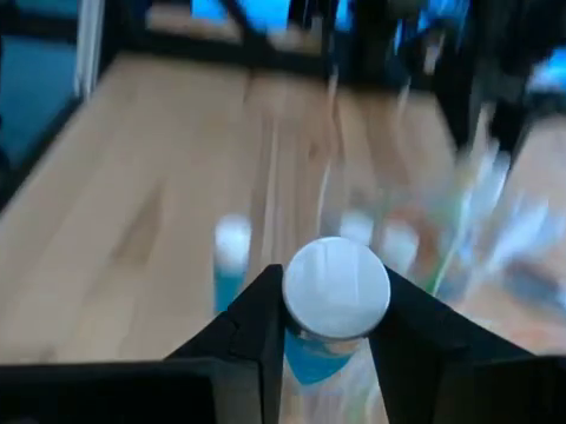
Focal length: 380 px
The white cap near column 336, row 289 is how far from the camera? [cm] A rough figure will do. 8 cm.
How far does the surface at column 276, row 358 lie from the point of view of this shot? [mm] 76 mm.
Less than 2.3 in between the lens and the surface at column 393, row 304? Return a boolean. False
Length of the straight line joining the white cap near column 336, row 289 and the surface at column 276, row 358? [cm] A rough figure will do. 2 cm.
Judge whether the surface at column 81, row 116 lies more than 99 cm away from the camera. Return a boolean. False
